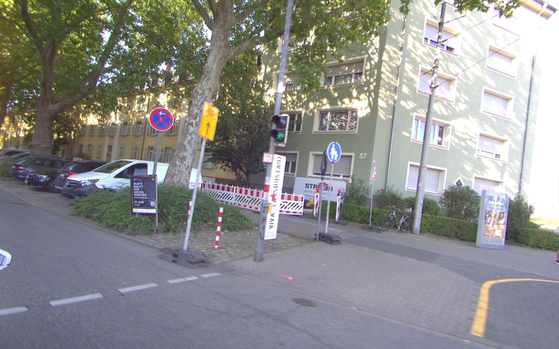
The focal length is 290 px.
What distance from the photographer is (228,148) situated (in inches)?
667

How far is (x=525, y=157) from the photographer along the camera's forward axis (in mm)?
20953

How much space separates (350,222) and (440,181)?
8994mm

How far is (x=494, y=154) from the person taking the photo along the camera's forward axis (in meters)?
20.4

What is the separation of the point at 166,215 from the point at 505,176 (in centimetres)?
2285

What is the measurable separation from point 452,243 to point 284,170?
354 inches

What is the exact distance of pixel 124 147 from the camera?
35.8 m

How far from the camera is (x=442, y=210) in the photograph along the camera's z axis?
15.0 meters

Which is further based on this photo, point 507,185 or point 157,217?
point 507,185

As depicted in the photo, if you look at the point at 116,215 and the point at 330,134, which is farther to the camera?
the point at 330,134

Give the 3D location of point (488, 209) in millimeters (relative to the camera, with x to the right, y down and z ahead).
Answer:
(8666, 1093, 12009)

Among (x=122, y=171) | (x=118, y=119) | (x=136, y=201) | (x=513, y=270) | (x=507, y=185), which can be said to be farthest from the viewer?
(x=118, y=119)

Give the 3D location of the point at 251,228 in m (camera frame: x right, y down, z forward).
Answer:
(-1.00, 1.51, 9.74)

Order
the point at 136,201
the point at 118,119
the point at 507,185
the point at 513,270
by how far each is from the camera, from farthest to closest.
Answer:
the point at 118,119 > the point at 507,185 > the point at 513,270 > the point at 136,201

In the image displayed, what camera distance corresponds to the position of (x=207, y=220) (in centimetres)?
854

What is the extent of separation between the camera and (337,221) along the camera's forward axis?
44.5 feet

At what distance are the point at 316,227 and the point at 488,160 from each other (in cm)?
1525

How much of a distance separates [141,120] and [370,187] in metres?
29.5

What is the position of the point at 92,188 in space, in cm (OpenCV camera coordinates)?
(-590, 20, 902)

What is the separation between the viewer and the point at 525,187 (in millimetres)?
21000

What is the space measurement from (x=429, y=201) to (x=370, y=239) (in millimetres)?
6558

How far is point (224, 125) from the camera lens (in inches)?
703
